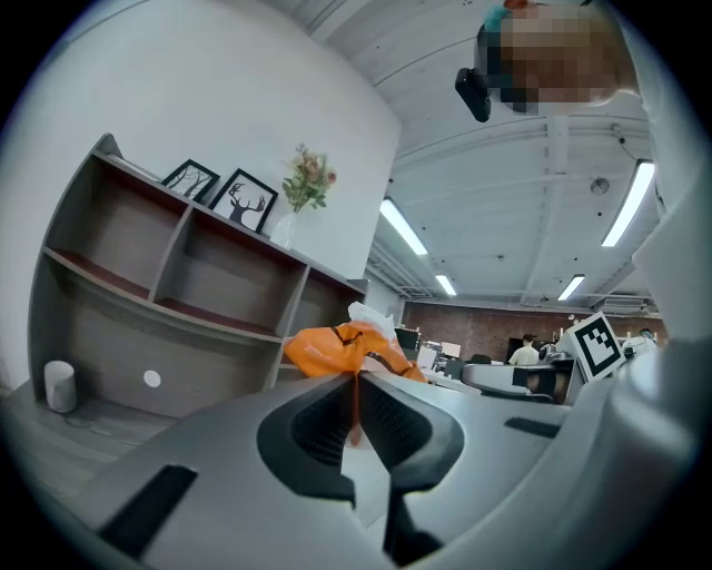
camera depth of the spot at x=338, y=343: 0.4ft
the spot at x=265, y=325 distance from the pack at pixel x=345, y=347: 1.6ft
the pack at pixel x=345, y=347 depth: 0.4ft
measured depth of the spot at x=265, y=223: 1.6ft
direct distance the spot at x=467, y=243–the spot at x=265, y=223: 10.6ft
